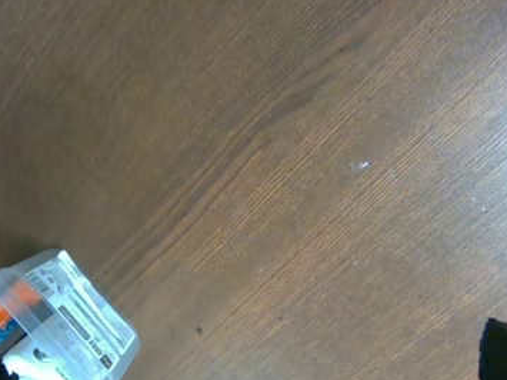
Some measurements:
- How far forward until the jaws are level with the container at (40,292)?
(1) 111 millimetres
(2) 196 millimetres
- (2) 196 millimetres
- Relative to the TCP, is the container off to the right?
(1) Yes
(2) No
- (2) No
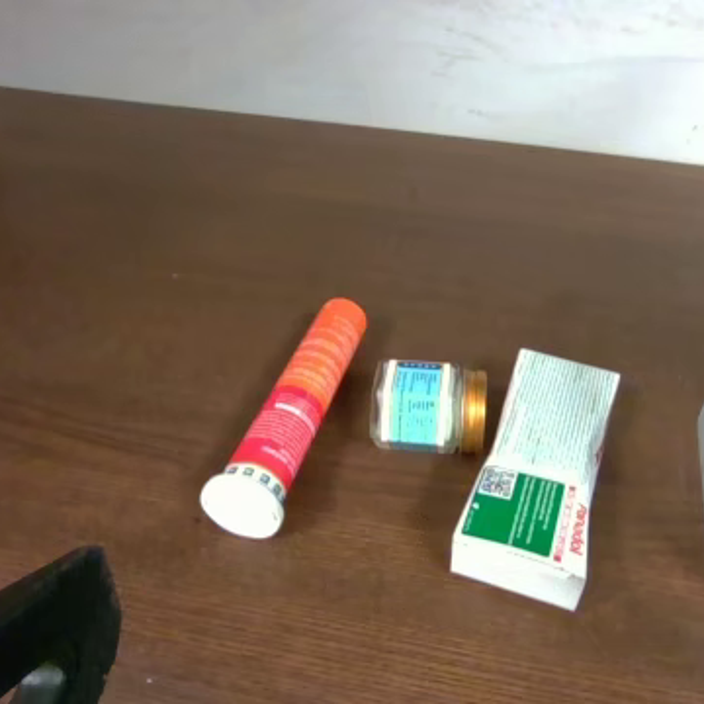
- How far forward until the jaws are level with the small jar?
(1) 114 millimetres
(2) 275 millimetres
(3) 177 millimetres
- (3) 177 millimetres
- Relative to the TCP, is the green-and-white box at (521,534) off to the right?
(1) No
(2) Yes
- (2) Yes
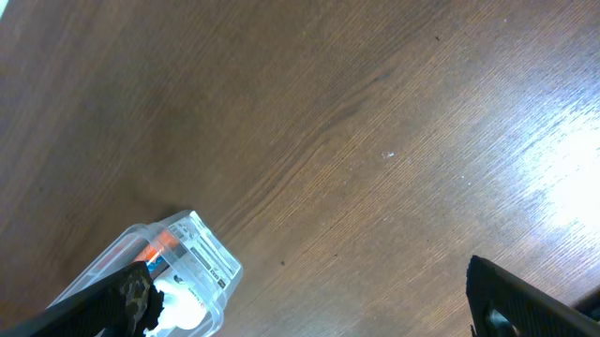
- How far forward until the jaws are level with the container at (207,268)?
(1) 326 millimetres
(2) 60 millimetres
(3) 106 millimetres
(4) 186 millimetres
- (4) 186 millimetres
- Relative to the TCP, is the container off to the right?
(1) Yes
(2) No
- (2) No
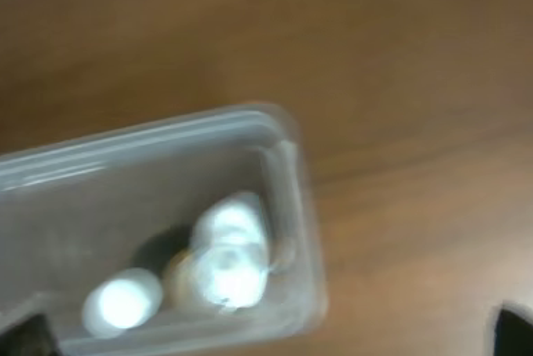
- How far forward until the jaws are level with the container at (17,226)?
(1) 484 millimetres
(2) 256 millimetres
- (2) 256 millimetres
- Relative to the TCP, is the container off to the right?
(1) Yes
(2) No
- (2) No
